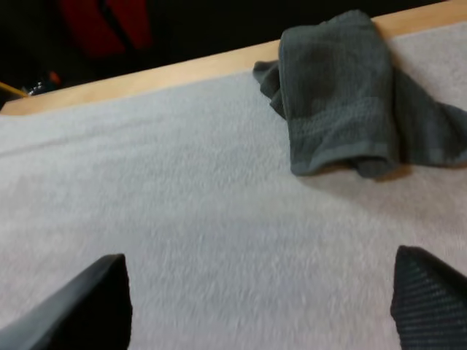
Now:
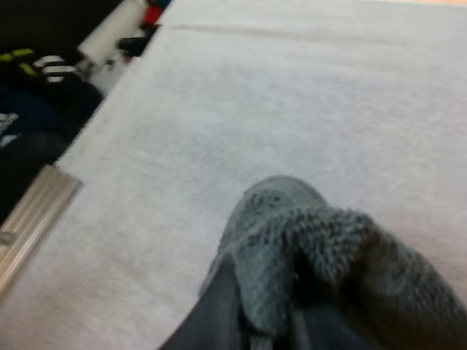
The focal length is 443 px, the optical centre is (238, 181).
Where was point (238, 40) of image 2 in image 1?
[32, 155]
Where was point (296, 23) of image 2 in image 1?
[78, 129]
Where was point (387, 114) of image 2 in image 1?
[148, 176]
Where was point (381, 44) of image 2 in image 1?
[141, 126]
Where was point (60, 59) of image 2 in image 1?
out of view
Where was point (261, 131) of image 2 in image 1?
[51, 223]
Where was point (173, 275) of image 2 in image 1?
out of view
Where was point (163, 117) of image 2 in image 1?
out of view
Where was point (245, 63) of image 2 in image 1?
[37, 171]
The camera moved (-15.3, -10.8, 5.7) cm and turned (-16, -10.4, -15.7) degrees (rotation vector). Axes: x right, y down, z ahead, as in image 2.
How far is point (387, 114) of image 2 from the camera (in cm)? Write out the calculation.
In image 1: (148, 176)
Lens distortion: small
Corrected for the turn = (148, 176) rotated by (16, 10.4, 15.7) degrees = (249, 37)
Shift in x = 249 - 387 = -138 px
Pixels from centre = 249 - 238 = 11 px
Depth = (focal length × move right - pixels from centre × move ahead) / shift = (443 × (-15.3) - 11 × 5.7) / (-138) = (-6777.9 - 62.7) / (-138) = -6840.6 / (-138) = 49.6 cm
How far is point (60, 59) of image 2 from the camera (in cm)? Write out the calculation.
In image 1: out of view, so can't triangulate
Estimated depth ≈ 118.8 cm
